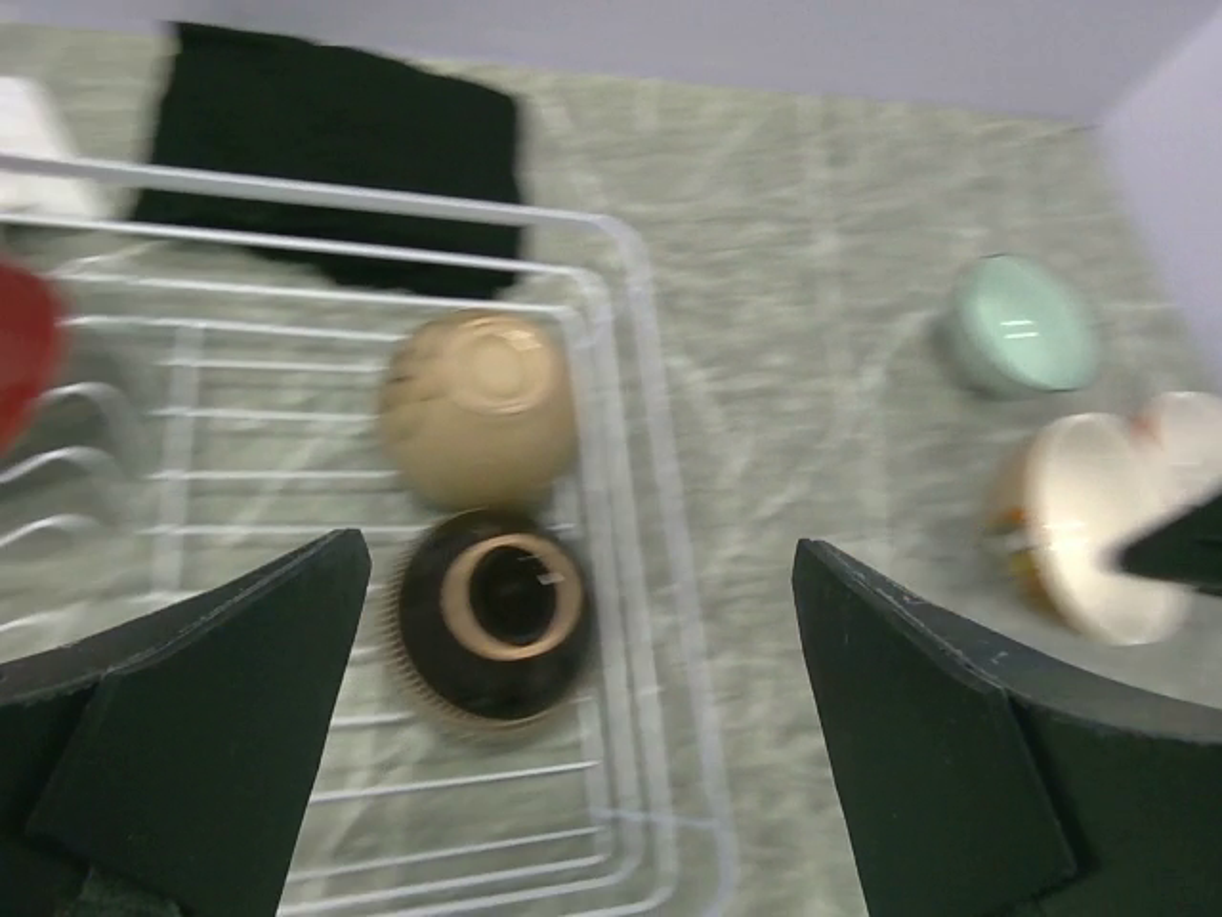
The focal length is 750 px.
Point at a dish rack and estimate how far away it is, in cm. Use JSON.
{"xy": [600, 816], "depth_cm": 37.3}
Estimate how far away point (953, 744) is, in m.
0.08
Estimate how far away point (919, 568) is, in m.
0.49
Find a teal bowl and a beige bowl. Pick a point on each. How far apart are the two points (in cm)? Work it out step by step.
Teal bowl: pixel (1020, 329), depth ≈ 55.8 cm
Beige bowl: pixel (478, 421), depth ≈ 34.7 cm
Gap in the image plane ≈ 37.9 cm
Depth gap = 55.8 - 34.7 = 21.1 cm
Total distance = √(gap in the image plane² + depth gap²) = √(37.9² + 21.1²) = 43.4 cm
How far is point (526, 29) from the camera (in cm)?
52.8
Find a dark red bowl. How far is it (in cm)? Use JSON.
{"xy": [31, 342], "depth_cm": 28.2}
